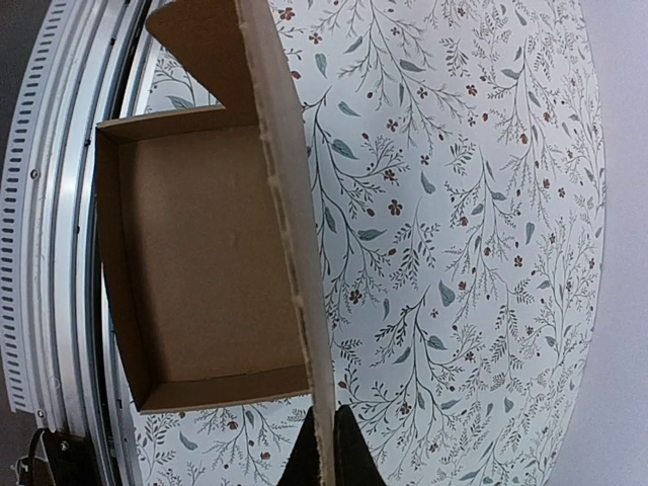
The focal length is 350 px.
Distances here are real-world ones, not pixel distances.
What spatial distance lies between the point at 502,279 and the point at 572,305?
0.585ft

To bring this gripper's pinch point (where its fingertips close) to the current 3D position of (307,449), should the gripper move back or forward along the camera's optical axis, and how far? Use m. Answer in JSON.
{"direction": "back", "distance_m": 0.024}

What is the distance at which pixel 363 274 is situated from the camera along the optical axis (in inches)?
14.35

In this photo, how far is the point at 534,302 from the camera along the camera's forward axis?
42.7cm

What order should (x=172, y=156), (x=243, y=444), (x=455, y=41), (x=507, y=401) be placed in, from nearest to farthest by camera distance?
(x=172, y=156) < (x=243, y=444) < (x=455, y=41) < (x=507, y=401)

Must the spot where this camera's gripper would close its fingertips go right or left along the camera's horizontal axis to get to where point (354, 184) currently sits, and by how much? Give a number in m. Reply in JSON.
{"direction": "right", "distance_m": 0.029}

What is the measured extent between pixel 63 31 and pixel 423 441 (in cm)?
68.4

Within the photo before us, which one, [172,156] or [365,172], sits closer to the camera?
[172,156]

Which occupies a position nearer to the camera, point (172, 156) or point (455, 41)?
point (172, 156)

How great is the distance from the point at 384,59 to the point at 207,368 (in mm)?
393

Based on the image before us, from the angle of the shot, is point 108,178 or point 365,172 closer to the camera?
point 108,178

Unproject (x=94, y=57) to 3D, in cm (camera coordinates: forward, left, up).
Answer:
(28.5, 25.5, 20.3)

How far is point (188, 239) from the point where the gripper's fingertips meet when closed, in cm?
26.7

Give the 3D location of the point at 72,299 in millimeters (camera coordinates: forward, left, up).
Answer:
(292, 266, -61)

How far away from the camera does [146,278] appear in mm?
308

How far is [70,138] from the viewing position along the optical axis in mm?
285

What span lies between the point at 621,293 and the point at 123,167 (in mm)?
726

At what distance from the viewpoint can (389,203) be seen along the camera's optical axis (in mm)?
368

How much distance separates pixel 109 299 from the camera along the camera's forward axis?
0.255m

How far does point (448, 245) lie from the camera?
1.272 feet

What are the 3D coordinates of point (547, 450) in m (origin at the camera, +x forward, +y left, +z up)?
(0.463, -0.407, -0.384)

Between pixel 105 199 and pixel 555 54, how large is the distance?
26.50 inches

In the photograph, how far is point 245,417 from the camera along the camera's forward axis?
339 millimetres

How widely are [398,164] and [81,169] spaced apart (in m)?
0.343

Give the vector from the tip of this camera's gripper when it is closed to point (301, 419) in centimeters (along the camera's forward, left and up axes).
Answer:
(26.0, 2.9, -14.8)

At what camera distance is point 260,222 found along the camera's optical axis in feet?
1.096

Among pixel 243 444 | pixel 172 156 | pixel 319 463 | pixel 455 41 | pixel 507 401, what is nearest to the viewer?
pixel 319 463
